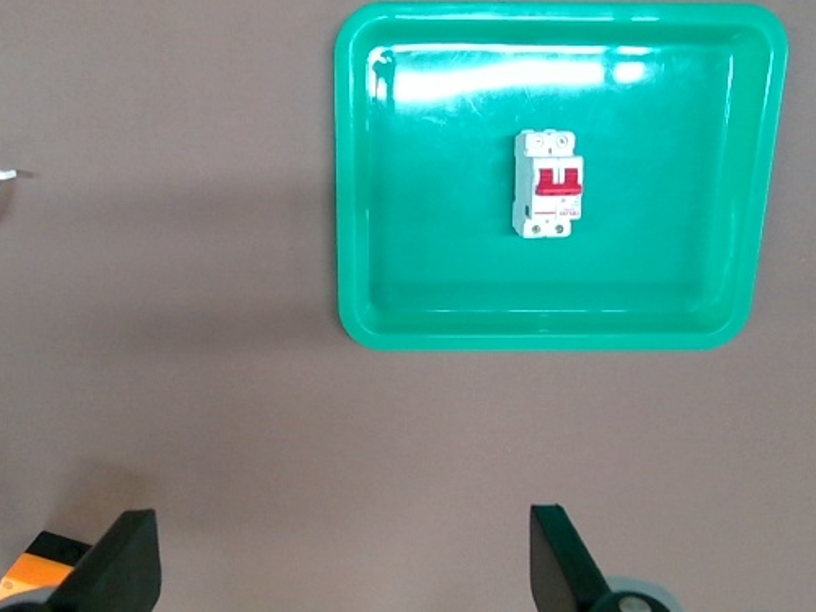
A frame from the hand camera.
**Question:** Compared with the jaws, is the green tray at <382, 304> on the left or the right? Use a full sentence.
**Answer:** The lateral correction needed for the green tray at <382, 304> is to the right.

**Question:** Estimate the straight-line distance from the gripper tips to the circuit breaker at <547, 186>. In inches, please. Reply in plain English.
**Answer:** Straight-line range from the fingertips to the circuit breaker at <547, 186>: 13.1 inches.

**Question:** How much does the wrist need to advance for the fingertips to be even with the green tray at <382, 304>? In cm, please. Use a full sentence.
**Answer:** Counting only the direction the gripper points, the green tray at <382, 304> is ahead of the jaw tips by 37.0 centimeters.

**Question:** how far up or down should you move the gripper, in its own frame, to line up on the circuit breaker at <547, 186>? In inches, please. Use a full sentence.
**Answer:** The up/down move of the end effector in its own frame that lines it up with the circuit breaker at <547, 186> is 3.8 inches up.

